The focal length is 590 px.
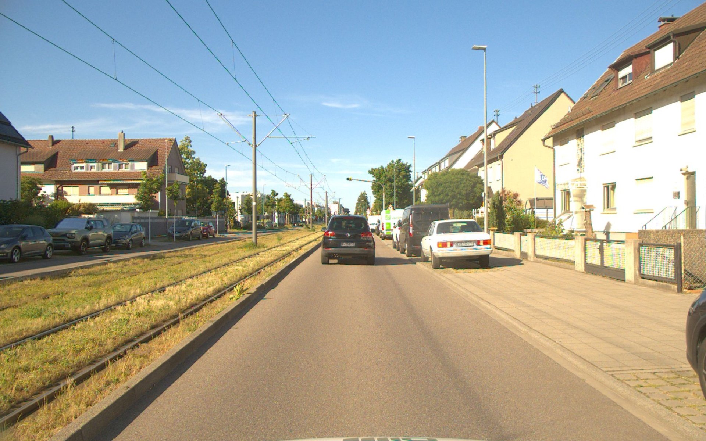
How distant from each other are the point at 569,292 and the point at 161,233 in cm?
4740

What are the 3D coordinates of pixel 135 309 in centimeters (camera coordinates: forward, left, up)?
(1001, 377, -149)

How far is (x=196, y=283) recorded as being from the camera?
538 inches

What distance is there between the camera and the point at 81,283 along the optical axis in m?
14.4

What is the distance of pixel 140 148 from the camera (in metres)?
77.7

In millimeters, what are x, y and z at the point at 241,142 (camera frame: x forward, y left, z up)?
(32531, 6459, 3915)

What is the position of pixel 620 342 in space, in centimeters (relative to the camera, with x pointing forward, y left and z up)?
(706, -312, -142)

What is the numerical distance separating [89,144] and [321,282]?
7370cm

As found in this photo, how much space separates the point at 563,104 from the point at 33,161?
209ft

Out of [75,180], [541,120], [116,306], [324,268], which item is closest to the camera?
[116,306]

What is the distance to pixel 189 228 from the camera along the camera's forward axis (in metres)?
47.8

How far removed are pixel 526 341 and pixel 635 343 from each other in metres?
1.25

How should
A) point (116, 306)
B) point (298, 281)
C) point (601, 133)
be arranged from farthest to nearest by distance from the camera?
point (601, 133) > point (298, 281) > point (116, 306)

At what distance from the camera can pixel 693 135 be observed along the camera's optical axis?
2095 cm

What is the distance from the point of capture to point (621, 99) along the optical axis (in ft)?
86.0

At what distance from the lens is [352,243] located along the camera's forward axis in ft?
63.5

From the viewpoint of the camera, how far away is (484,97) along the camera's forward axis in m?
26.0

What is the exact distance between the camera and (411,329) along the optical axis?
8.16 m

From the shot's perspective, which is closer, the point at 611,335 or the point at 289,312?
the point at 611,335

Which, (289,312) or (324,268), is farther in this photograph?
(324,268)

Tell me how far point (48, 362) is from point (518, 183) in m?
43.0

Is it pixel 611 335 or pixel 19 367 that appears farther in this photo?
pixel 611 335

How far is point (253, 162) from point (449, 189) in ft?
45.2
